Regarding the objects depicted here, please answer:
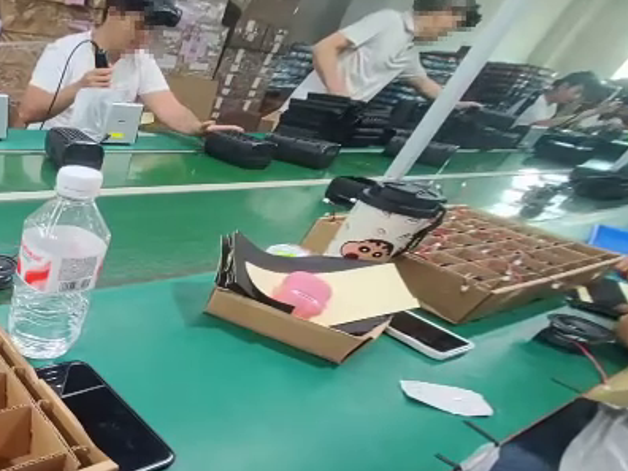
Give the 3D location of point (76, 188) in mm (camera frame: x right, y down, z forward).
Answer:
(-155, -53, 340)

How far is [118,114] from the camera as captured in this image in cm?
151.8

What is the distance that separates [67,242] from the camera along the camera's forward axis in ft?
1.12

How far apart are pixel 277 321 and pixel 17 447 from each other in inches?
13.46

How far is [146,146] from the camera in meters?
1.61

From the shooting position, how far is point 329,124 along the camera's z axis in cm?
220.2

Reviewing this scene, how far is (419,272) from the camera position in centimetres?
79.8

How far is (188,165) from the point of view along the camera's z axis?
168.6 cm

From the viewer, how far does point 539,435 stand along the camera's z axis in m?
0.91

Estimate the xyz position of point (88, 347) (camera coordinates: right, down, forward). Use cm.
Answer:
(-19.8, 13.7, 44.3)

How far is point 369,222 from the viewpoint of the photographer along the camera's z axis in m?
0.74

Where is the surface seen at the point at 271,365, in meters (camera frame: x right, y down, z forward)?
(-0.032, 0.174, 0.537)

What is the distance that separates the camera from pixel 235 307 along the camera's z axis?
57.1 cm

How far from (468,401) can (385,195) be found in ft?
1.05
